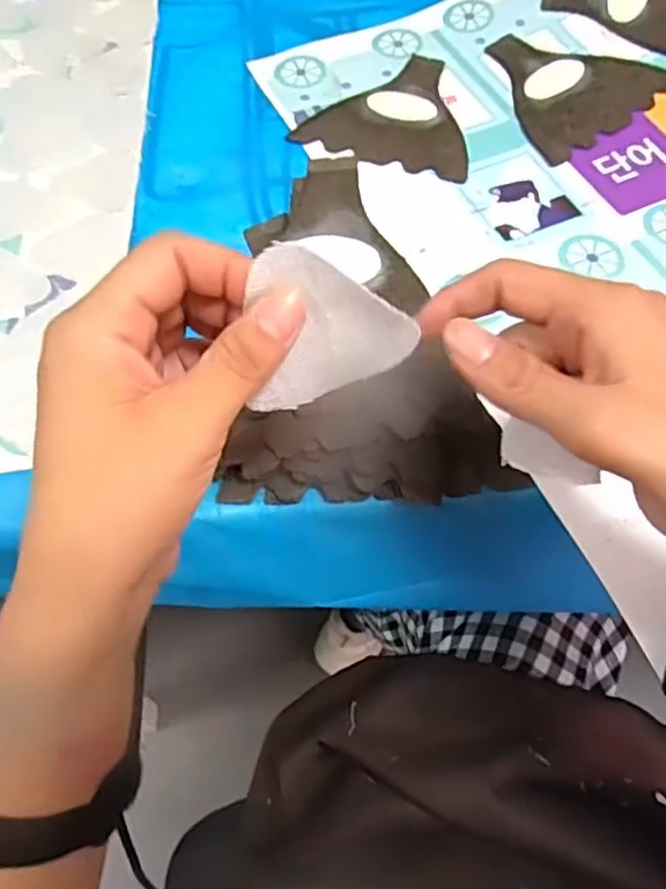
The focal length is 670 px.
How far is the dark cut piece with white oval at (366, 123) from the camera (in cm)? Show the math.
Edge pixels: (288, 135), (467, 176)
Physical size ~ 13.4 cm
Size in pixels = sqrt((467 - 288)**2 + (176 - 135)**2) = 184 px
Distance from the camera = focal length * physical size / size in pixels = 670 * 13.4 / 184 = 48.8 cm
